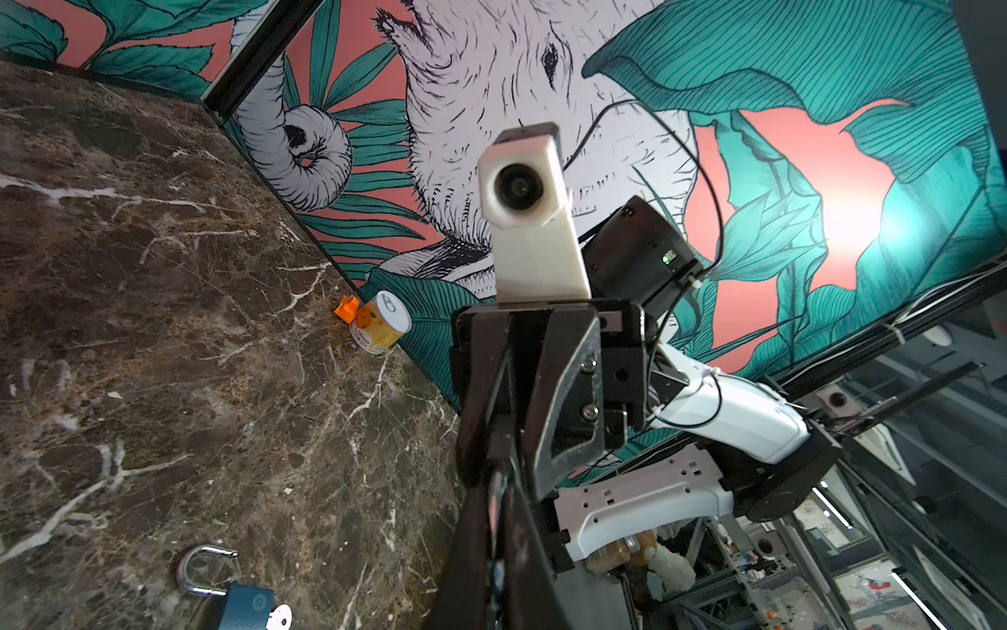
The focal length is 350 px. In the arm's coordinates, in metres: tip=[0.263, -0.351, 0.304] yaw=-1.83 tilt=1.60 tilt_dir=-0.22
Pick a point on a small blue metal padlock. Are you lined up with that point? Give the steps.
Small blue metal padlock: at (253, 598)
Spot straight below the gripper: below the picture
Gap right in the picture ≈ 0.045 m
Gap up in the picture ≈ 0.098 m
Picture right, in the arm's axes = (cos(yaw), sin(yaw)) = (cos(-1.83), sin(-1.83)) = (-0.256, -0.967)
Picture up, in the arm's axes = (-sin(yaw), cos(yaw)) = (0.967, -0.256)
Move = gap right × picture right + gap up × picture up = 0.045 × (-0.256, -0.967) + 0.098 × (0.967, -0.256) = (0.083, -0.069) m
New position = tip + move = (0.263, -0.351) + (0.083, -0.069) = (0.346, -0.420) m
Length of the move = √(0.083² + (-0.069)²) = 0.108 m
Lined up (within 0.02 m)? 0.108 ≥ 0.02, so no
